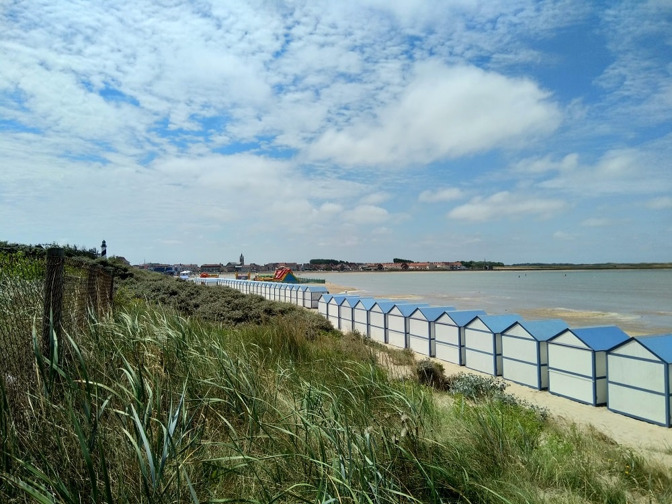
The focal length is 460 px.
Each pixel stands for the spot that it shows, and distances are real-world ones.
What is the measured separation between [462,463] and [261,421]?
167 centimetres

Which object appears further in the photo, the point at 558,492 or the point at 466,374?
the point at 466,374

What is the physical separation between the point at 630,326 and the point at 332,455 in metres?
37.3

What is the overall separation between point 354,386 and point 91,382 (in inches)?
92.8

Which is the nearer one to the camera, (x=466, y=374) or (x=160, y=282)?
(x=466, y=374)

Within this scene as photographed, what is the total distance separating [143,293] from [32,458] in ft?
61.9

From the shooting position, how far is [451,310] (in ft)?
65.0

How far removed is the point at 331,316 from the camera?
27.5 metres

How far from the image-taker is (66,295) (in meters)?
4.25

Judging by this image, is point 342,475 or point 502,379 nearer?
point 342,475

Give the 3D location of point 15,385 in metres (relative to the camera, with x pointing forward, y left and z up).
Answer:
(3.09, 2.17, -0.90)

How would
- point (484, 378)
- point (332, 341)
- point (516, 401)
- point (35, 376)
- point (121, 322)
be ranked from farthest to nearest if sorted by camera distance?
point (484, 378) → point (516, 401) → point (332, 341) → point (121, 322) → point (35, 376)

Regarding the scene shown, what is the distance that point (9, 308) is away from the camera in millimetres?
3395

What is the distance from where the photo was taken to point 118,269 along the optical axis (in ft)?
107

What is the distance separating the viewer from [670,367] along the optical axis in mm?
10469

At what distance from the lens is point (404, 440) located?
3.60m

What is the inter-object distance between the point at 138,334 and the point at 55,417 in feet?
6.60

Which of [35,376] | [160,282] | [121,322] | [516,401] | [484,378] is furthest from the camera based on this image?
[160,282]

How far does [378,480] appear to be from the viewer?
3.03 meters

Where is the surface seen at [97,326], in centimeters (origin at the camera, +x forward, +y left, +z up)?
(471, 246, -77)

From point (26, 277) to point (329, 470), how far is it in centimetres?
329

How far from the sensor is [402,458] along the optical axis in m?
3.38

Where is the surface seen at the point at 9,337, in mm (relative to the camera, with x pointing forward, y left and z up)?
(3326, 2383, -620)
